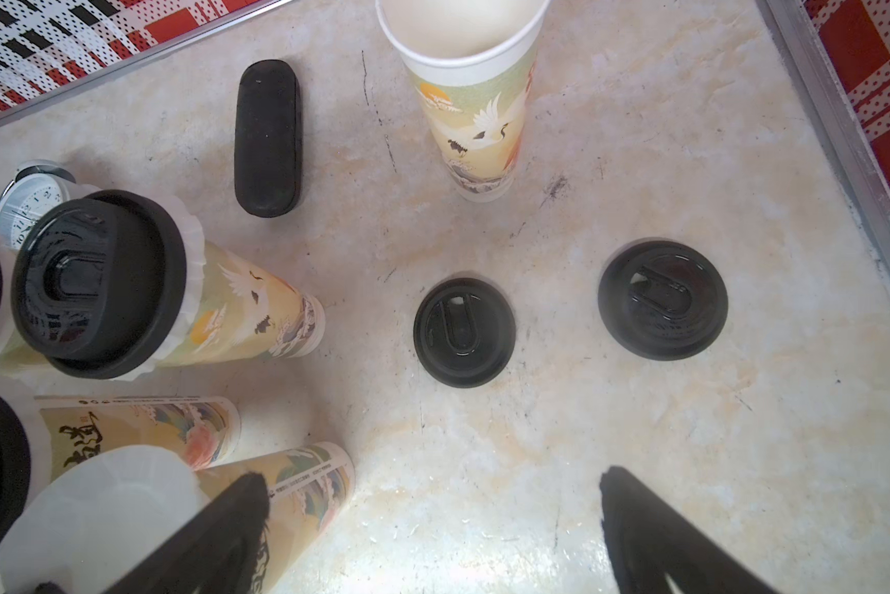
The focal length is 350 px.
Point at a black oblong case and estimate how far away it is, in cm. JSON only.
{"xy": [268, 138], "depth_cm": 34.9}
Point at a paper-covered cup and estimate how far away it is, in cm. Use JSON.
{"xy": [108, 503], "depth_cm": 14.9}
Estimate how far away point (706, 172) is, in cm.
29.4
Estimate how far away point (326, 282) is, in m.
0.348
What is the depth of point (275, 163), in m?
0.347
